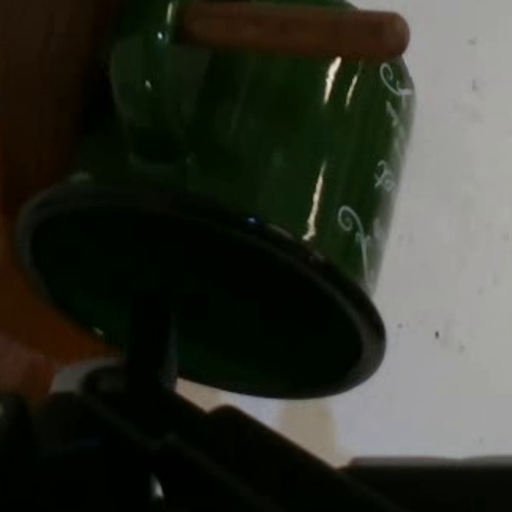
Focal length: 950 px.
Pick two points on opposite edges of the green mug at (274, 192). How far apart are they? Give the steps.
Real span ≈ 7.2 cm
Edges: (98, 112), (382, 242)
Apparent span = √((382 − 98)² + (242 − 112)²) = 312 px
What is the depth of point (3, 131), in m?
0.254
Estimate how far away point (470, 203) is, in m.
0.358
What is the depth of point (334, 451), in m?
0.311
